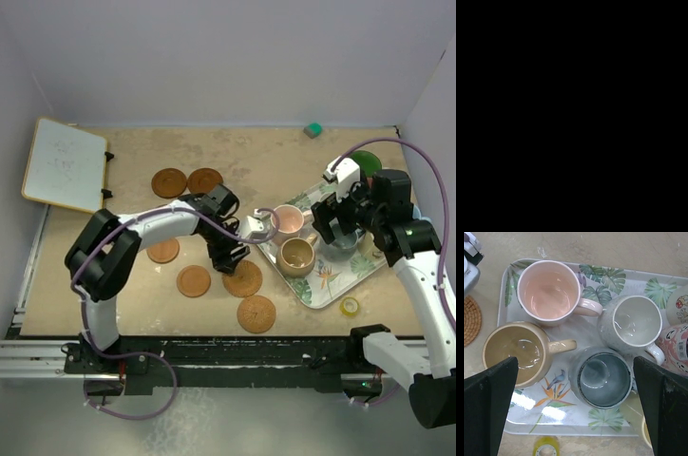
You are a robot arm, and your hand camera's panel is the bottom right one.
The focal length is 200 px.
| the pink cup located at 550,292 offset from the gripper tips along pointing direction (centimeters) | 20.4 |
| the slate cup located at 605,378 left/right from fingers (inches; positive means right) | 2.1 |
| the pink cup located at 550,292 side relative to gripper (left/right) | left |
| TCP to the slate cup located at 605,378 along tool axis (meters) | 0.085 |
